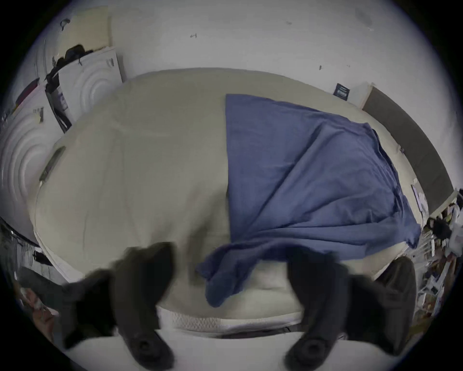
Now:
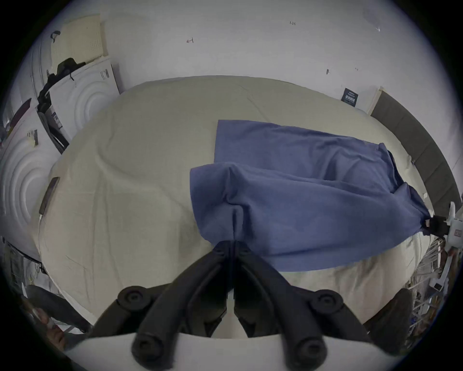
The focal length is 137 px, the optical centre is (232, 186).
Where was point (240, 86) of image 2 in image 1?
[240, 75]
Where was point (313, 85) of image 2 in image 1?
[306, 80]
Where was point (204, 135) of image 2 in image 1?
[213, 99]
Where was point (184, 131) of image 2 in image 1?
[195, 97]
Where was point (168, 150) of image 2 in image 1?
[182, 107]
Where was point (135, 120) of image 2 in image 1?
[146, 93]
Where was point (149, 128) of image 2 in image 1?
[161, 96]
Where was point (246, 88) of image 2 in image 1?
[245, 76]
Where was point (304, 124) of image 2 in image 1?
[297, 102]
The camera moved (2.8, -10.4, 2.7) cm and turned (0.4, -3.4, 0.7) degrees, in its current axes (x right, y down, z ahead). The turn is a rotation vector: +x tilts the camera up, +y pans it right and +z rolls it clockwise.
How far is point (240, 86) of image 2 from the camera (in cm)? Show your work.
In image 1: (240, 75)
Lens distortion: too large to triangulate
Depth ~ 51.9 cm
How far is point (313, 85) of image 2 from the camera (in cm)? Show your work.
In image 1: (306, 80)
Lens distortion: too large to triangulate
Depth ~ 73.5 cm
